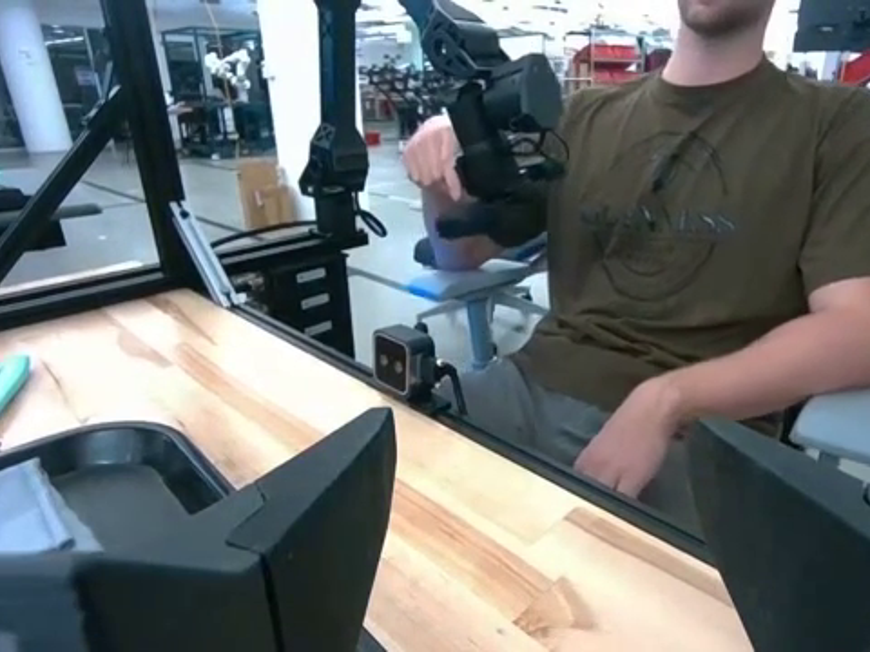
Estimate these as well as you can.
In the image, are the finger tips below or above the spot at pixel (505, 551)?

above

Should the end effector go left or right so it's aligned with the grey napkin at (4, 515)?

left

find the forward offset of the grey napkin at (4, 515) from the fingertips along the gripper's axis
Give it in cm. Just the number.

17.1

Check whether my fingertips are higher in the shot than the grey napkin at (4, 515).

yes

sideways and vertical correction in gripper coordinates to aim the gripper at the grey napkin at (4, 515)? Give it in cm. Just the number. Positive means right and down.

(-27.9, 15.0)

